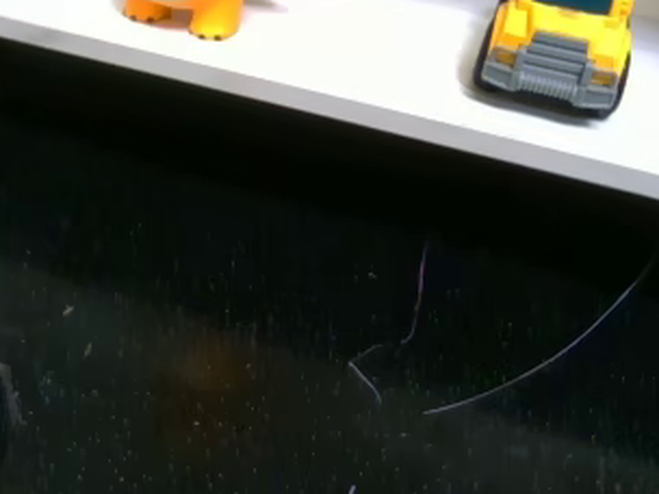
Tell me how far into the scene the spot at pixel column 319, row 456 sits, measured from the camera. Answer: 0.27 m
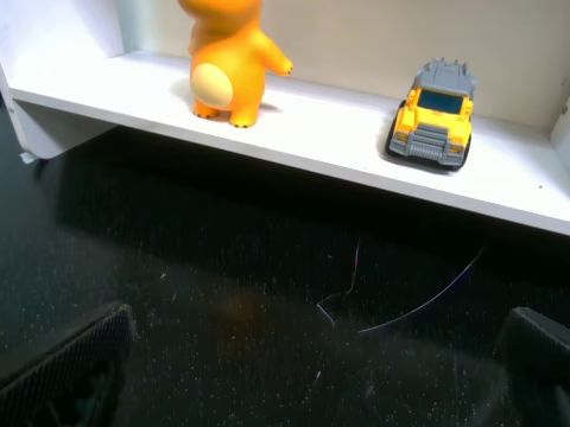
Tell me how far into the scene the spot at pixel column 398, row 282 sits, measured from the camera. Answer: 0.33 m
